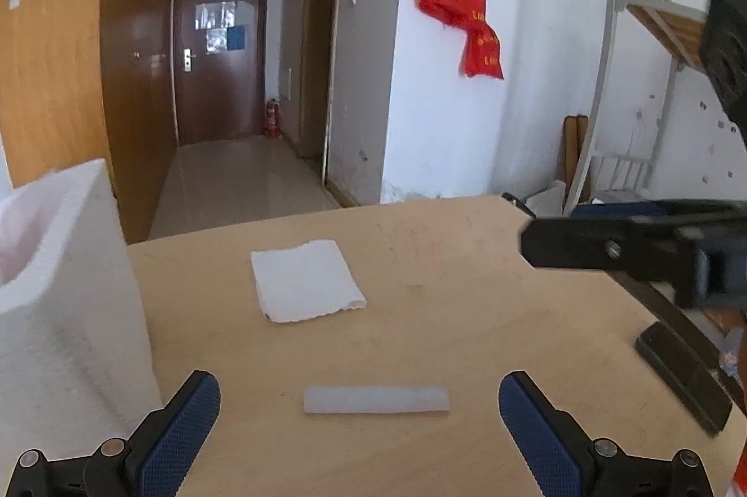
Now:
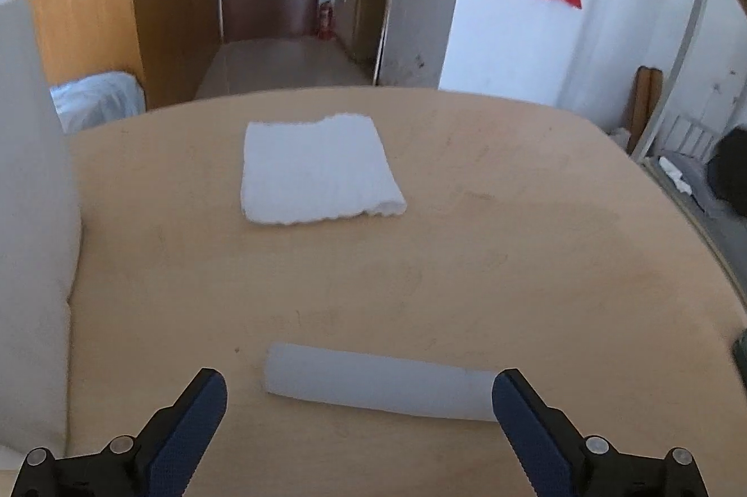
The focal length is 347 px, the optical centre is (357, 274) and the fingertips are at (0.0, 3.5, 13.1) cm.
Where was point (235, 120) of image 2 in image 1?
[237, 247]
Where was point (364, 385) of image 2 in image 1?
[359, 401]
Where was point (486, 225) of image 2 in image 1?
[420, 305]
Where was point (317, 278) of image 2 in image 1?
[321, 351]
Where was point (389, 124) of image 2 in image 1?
[347, 243]
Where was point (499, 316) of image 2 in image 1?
[434, 357]
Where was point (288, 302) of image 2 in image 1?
[307, 365]
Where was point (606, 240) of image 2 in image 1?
[508, 299]
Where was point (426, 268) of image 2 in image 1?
[384, 337]
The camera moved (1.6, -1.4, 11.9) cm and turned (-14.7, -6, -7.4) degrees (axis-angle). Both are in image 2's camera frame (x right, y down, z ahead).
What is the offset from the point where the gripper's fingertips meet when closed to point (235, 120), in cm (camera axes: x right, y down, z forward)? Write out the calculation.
Same point in image 1: (237, 247)
Lens distortion: too large to triangulate
Estimated depth ≈ 26.1 cm
Right of the camera ≈ -10.5 cm
Down from the camera ≈ -13.1 cm
From the fingertips = (right, down, depth) − fingertips = (-10.5, -13.1, 26.1) − (0.0, 3.5, 13.1) = (-10.5, -16.6, 13.0) cm
Between the fingers? no
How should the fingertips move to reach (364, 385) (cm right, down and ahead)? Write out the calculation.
Same point in image 1: (359, 401)
Lens distortion: too large to triangulate
Estimated depth ≈ 13.0 cm
Right of the camera = (x − centre x) × depth ÷ focal length = (364 − 357) × 13.0 ÷ 347 = 0.3 cm
Down from the camera = (y − centre y) × depth ÷ focal length = (385 − 274) × 13.0 ÷ 347 = 4.2 cm
From the fingertips = (right, down, depth) − fingertips = (0.3, 4.2, 13.0) − (0.0, 3.5, 13.1) = (0.3, 0.7, -0.1) cm
Between the fingers? yes
